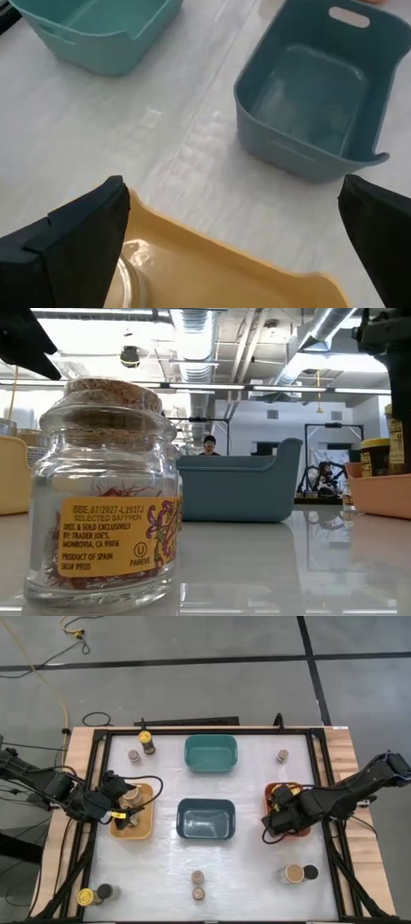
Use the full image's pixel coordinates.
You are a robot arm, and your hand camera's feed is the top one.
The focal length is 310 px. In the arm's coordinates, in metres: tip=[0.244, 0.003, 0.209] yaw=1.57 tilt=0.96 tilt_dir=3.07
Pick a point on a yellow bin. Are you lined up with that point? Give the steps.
Yellow bin: at (212, 260)
Where the gripper would land if lowered vertically: (195, 287)
Offset right in the picture ≈ 0.013 m
Offset up in the picture ≈ 0.021 m
Picture right, in the arm's axes = (cos(yaw), sin(yaw)) = (cos(1.57), sin(1.57)) = (0.001, 1.000)
Picture up, in the arm's axes = (-sin(yaw), cos(yaw)) = (-1.000, 0.001)
Move = offset right · picture right + offset up · picture up = 0.013 · (0.001, 1.000) + 0.021 · (-1.000, 0.001) = (-0.021, 0.013) m
Target = tip + move = (0.244, 0.003) + (-0.021, 0.013) = (0.223, 0.016) m
Length of the move = √((-0.021)² + 0.013²) = 0.025 m
Lined up (within 0.02 m)? 0.025 ≥ 0.02, so no
